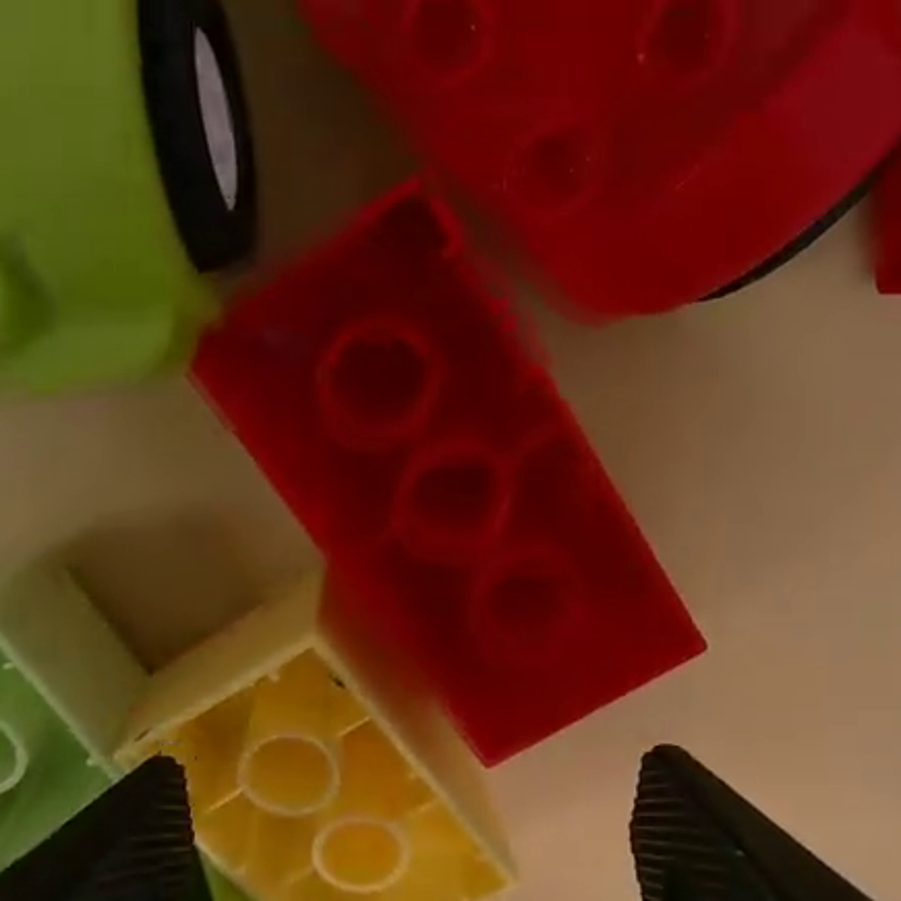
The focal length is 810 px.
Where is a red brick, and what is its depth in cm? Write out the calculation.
Position in the image: (446, 487)
Endpoints: (301, 262), (582, 717)
Size in the image = sqrt((582 - 301)**2 + (717 - 262)**2) = 535 px
Actual size ~ 6.6 cm
Distance from the camera = focal length * actual size / size in the image = 810 * 6.6 / 535 = 10.0 cm
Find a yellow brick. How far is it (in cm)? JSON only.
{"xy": [328, 796], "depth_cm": 10.9}
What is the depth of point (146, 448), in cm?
11.6
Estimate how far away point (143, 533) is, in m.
0.121
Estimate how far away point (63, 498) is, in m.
0.119
